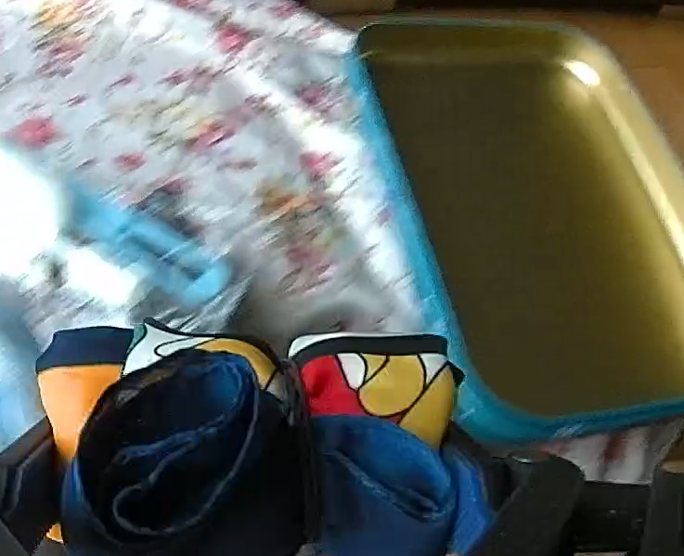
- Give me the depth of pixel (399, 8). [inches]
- Roughly 43.8in.
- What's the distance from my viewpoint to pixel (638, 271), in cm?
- Estimated at 39.2cm.
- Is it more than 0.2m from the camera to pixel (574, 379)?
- yep
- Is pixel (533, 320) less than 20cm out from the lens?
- nope
